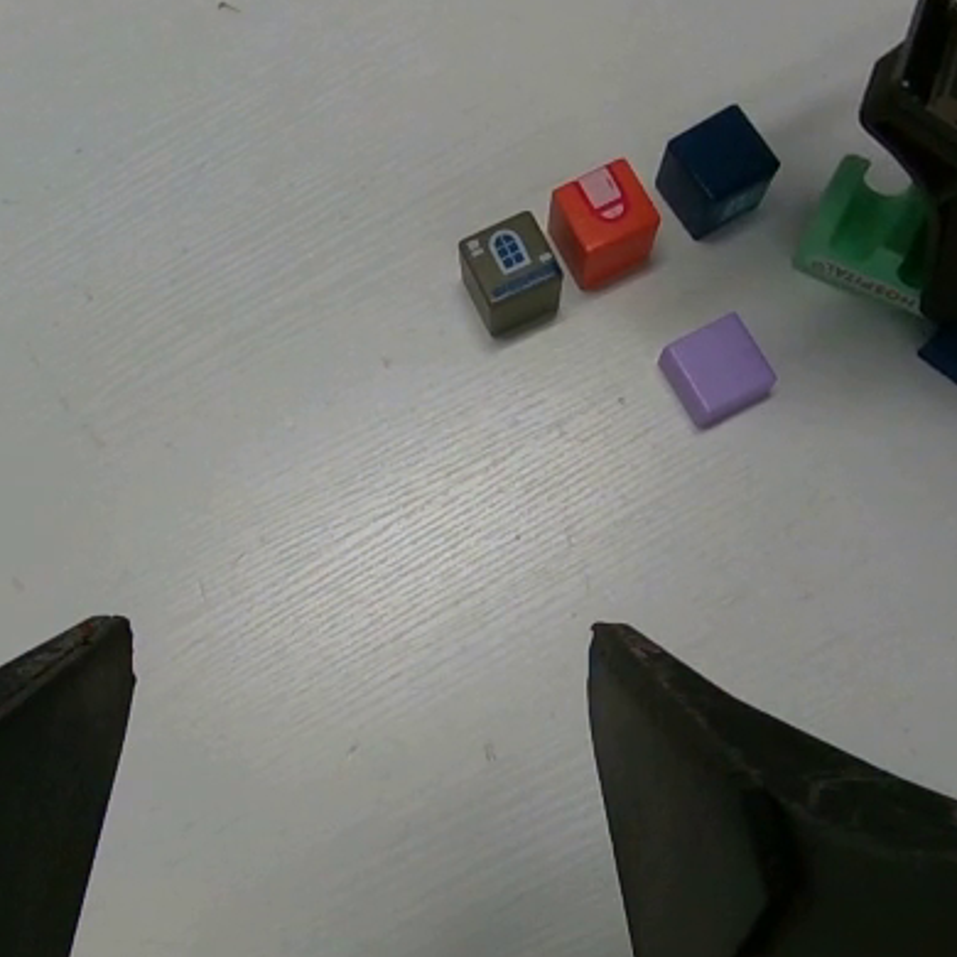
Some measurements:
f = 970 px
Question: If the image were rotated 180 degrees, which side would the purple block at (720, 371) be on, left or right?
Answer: left

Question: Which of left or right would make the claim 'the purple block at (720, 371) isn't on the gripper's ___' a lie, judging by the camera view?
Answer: right

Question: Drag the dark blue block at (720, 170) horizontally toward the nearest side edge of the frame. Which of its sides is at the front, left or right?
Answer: right

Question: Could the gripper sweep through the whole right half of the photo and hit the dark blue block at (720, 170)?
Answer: yes

